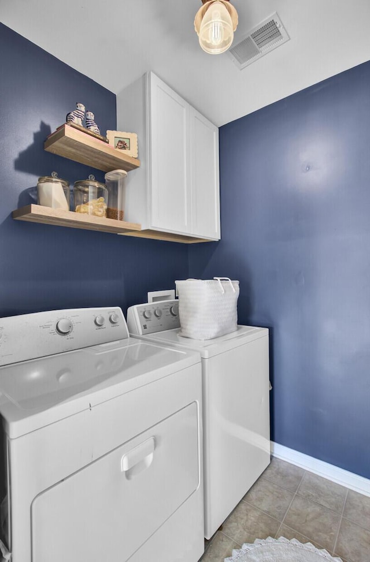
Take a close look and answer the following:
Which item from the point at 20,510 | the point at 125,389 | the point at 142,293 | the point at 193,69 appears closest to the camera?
the point at 20,510

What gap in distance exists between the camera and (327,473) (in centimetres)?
175

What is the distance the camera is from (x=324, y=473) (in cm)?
176

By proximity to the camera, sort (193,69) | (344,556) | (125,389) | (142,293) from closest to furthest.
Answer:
(125,389)
(344,556)
(193,69)
(142,293)

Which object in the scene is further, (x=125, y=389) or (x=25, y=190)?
(x=25, y=190)

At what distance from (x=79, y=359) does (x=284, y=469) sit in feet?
5.05

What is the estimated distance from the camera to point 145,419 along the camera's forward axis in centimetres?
96

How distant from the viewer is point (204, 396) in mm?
1284

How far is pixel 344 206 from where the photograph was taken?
5.55 feet

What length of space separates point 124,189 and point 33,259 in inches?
26.4

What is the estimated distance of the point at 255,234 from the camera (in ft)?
6.81

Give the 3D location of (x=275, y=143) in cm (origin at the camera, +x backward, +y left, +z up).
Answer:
(-197, -63, 95)

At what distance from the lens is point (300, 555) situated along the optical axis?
1.25 m

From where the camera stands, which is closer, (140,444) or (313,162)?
(140,444)

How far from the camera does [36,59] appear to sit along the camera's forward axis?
1.47 m

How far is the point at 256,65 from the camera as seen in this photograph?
162 cm

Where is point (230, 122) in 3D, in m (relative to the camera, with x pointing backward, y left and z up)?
(-2.20, -0.35, 1.23)

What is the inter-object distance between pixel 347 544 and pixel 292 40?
2.46 m

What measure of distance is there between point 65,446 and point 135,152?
1496 mm

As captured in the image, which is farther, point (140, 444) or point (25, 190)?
point (25, 190)

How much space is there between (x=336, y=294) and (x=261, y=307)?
1.65ft

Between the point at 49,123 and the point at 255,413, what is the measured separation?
6.55ft

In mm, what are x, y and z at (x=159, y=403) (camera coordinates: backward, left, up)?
(-1011, 91, -435)
